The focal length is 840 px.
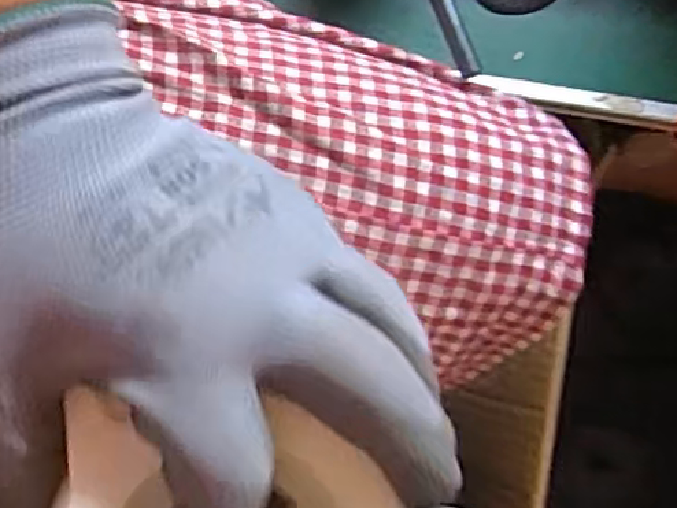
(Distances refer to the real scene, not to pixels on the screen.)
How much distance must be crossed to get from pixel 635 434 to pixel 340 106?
0.436m

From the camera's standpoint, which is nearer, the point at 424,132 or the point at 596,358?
the point at 424,132

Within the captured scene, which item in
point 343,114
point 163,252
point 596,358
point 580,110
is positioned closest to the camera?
point 163,252

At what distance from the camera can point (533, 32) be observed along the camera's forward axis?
45.4cm

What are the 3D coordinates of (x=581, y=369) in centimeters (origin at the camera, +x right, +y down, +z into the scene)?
(19.3, 9.0, 69.6)

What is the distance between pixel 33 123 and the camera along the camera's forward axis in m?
0.206

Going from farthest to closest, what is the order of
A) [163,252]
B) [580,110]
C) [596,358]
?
1. [596,358]
2. [580,110]
3. [163,252]

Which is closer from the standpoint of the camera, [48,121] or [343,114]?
[48,121]

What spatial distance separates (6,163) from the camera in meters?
0.204

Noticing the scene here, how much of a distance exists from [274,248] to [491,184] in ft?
0.567

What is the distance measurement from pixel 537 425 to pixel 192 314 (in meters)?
0.348

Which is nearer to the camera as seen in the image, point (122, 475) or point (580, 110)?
point (122, 475)

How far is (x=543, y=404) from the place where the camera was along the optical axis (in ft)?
1.648

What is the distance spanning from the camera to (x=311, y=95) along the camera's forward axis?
358 millimetres

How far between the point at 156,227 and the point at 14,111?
4.8 cm

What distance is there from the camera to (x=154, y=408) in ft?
0.642

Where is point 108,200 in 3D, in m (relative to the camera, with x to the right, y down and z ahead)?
(-0.056, -0.013, 0.202)

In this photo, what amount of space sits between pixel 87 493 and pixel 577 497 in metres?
0.553

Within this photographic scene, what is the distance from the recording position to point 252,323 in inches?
7.95

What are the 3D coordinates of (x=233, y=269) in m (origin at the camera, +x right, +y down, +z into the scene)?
(-0.026, 0.003, 0.205)

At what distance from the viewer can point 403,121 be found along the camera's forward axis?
14.25 inches

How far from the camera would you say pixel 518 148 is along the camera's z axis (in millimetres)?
374

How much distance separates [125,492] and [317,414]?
0.053m
